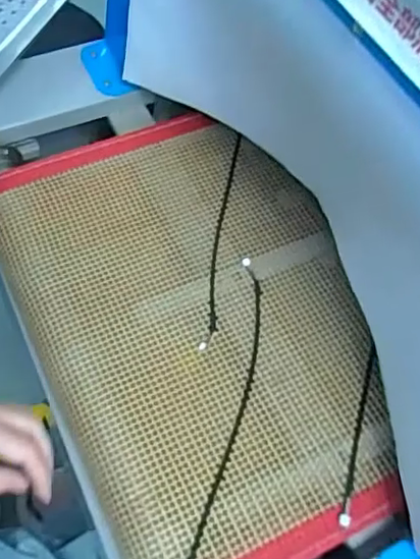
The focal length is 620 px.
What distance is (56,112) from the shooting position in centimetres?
58.6

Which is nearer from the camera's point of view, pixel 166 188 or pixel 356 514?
pixel 356 514

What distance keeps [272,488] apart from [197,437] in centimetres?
6.4

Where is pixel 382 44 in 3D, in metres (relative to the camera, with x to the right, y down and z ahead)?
(0.083, -0.115, 0.305)

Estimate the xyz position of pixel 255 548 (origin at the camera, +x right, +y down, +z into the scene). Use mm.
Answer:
(28, 184, 461)

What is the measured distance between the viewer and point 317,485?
491mm

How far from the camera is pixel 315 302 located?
1.855ft

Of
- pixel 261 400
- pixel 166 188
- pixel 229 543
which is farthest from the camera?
pixel 166 188

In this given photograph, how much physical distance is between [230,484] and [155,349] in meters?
0.117

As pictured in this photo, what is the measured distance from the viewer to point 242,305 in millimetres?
546

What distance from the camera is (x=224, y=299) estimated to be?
1.792 ft

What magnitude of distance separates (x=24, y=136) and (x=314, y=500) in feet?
1.345

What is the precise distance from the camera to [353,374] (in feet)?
1.789

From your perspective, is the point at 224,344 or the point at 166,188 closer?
the point at 224,344

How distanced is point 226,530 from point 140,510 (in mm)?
62

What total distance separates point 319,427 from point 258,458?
0.190 feet

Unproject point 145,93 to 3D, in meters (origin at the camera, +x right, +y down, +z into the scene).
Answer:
(-0.068, -0.196, 0.627)

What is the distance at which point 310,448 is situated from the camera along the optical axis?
1.652 ft

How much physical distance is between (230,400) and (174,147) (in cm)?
25.2

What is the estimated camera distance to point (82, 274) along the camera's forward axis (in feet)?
1.777

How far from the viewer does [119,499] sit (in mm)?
465

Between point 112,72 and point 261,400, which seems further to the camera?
point 112,72

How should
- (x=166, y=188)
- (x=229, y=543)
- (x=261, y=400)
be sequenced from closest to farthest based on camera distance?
(x=229, y=543)
(x=261, y=400)
(x=166, y=188)
